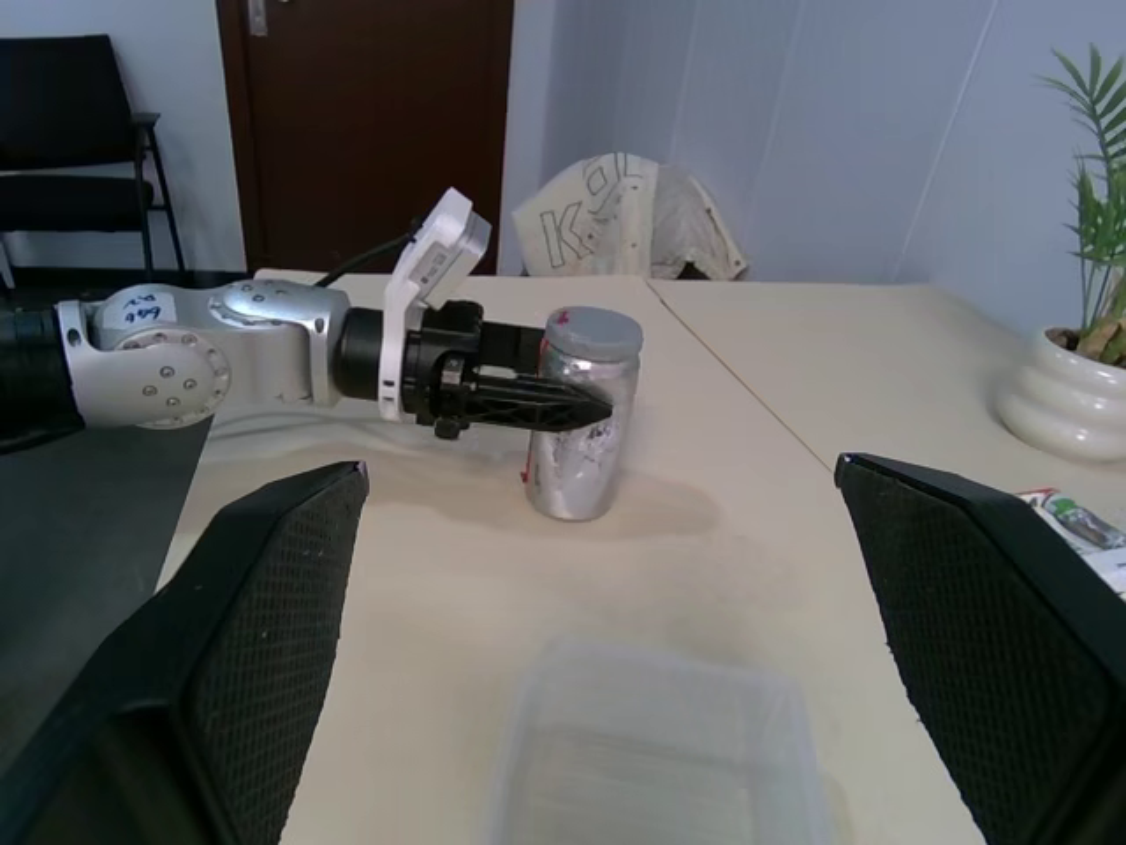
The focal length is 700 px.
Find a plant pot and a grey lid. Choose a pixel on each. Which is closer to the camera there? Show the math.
Plant pot: pixel (1061, 404), depth ≈ 54.8 cm
Grey lid: pixel (584, 333), depth ≈ 36.4 cm
Depths: 36.4 < 54.8
Closer to the camera: grey lid
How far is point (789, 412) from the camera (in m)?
0.56
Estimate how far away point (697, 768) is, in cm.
27.7
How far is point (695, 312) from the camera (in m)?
0.72
